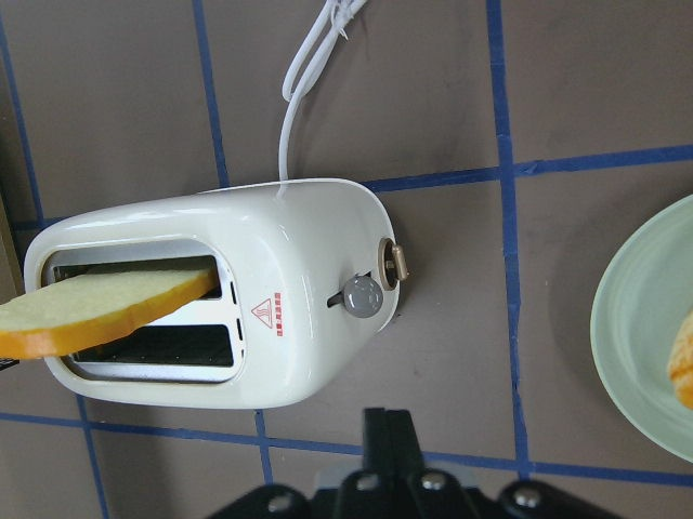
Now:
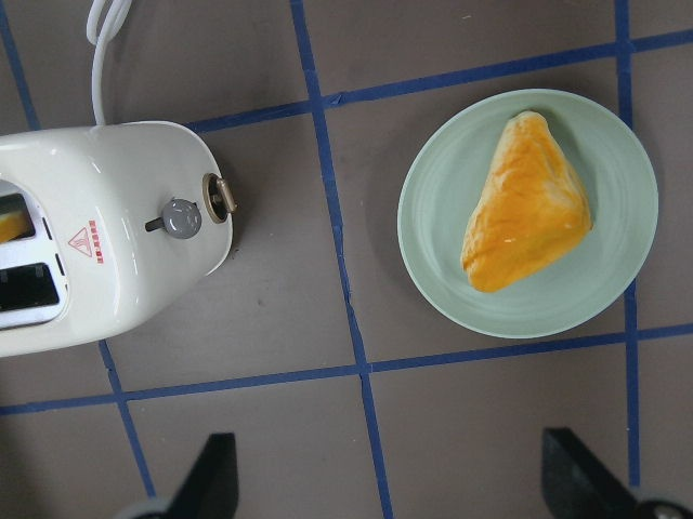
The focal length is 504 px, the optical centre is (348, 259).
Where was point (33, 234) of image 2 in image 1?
[219, 295]
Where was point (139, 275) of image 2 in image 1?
[313, 351]
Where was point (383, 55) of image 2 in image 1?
[594, 123]
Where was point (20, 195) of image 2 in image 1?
[212, 256]
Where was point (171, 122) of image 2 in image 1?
[350, 181]
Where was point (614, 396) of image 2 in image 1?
out of view
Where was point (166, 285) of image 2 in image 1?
[336, 362]
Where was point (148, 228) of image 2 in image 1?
[329, 304]
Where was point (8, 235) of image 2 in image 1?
[195, 293]
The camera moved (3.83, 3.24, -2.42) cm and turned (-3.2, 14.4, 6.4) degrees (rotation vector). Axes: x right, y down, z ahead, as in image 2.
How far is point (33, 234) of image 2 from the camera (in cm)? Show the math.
Match in image 1: (219, 295)
Lens distortion: small
Corrected for the turn = (219, 295) rotated by (3.2, -14.4, -6.4) degrees = (76, 292)
Disparity in y = 292 - 234 = 58 px
Pixels from centre = 292 - 259 = 33 px
Depth = (focal length * move down - pixels from centre * move ahead) / disparity = (504 * 3.24 - 33 * (-2.42)) / 58 = (1632.96 - (-79.86)) / 58 = 1712.82 / 58 = 29.5 cm
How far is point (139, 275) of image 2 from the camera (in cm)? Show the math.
Match in image 1: (313, 351)
Lens distortion: small
Corrected for the turn = (313, 351) rotated by (3.2, -14.4, -6.4) degrees = (191, 337)
Disparity in y = 337 - 275 = 62 px
Pixels from centre = 337 - 259 = 78 px
Depth = (focal length * move down - pixels from centre * move ahead) / disparity = (504 * 3.24 - 78 * (-2.42)) / 62 = (1632.96 - (-188.76)) / 62 = 1821.72 / 62 = 29.4 cm
